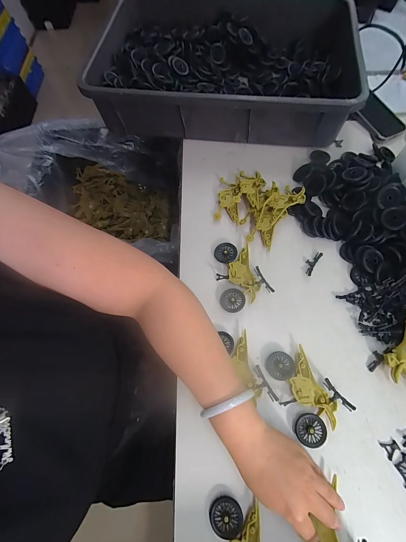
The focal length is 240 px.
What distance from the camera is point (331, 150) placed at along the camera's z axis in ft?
1.589

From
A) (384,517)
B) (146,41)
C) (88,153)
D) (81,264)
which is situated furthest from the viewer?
(88,153)

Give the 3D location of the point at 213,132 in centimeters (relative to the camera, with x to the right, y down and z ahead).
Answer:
(2.2, -27.5, 48.3)

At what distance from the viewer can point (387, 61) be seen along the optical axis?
2.022 ft

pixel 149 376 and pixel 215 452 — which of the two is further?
pixel 149 376

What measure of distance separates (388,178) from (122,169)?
694mm

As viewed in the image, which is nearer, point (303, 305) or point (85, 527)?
point (303, 305)

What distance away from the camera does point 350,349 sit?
33.6cm

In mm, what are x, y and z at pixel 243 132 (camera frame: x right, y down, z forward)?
(82, -270, 470)

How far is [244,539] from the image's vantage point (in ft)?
0.842

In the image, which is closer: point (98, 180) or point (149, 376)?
point (149, 376)

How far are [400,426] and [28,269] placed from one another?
46.0 cm

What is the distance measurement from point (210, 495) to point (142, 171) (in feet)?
2.727

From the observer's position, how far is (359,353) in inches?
13.11

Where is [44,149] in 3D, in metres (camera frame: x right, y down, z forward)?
(-0.411, -0.315, 0.649)

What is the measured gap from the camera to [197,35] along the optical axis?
53.2 cm

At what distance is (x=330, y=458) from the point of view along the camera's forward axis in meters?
0.289

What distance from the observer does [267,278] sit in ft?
1.215

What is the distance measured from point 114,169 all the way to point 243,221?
1.811 feet

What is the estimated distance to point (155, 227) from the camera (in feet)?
2.641

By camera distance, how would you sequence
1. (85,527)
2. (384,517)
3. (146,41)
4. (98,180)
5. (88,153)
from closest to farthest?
1. (384,517)
2. (146,41)
3. (88,153)
4. (98,180)
5. (85,527)

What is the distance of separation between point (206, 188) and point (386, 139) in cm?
38.4

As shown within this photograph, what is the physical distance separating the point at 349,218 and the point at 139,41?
580mm
